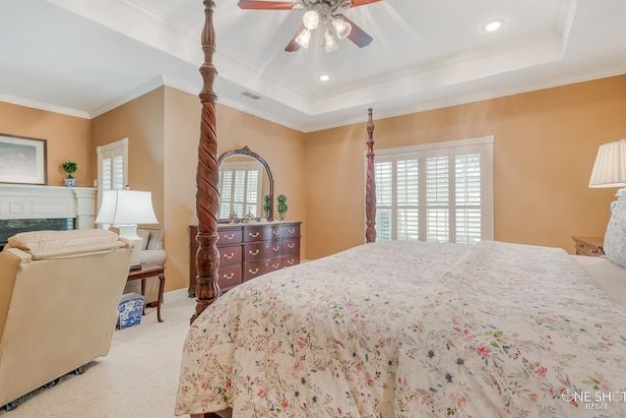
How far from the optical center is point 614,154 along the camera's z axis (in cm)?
230

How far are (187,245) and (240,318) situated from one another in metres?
2.89

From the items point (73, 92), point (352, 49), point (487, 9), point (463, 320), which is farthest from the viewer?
point (73, 92)

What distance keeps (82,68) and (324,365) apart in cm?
422

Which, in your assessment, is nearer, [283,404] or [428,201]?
[283,404]

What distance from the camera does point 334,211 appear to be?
5.19 metres

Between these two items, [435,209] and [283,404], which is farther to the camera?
[435,209]

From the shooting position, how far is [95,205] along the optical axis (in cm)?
488

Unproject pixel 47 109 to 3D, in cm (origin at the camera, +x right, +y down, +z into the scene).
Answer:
(-417, -156, 461)

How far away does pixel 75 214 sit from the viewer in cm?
476

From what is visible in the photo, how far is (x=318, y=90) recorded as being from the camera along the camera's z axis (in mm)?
4557

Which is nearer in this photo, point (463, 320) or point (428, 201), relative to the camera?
point (463, 320)

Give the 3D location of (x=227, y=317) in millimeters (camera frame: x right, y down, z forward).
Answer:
(-354, 451, 1198)

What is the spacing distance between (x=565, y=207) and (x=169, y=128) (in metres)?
4.88

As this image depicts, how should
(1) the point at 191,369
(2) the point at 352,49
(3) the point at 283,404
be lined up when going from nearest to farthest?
1. (3) the point at 283,404
2. (1) the point at 191,369
3. (2) the point at 352,49

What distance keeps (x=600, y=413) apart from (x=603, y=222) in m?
3.78

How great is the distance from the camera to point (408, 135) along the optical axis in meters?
4.45

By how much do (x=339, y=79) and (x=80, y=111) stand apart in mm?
4332

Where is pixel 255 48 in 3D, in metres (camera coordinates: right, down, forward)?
(-0.66, -1.86, 3.36)

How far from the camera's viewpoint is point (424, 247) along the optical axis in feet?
7.24

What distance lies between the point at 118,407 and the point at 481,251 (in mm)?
2247

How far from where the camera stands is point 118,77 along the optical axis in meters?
3.59

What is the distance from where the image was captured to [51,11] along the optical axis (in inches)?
93.7
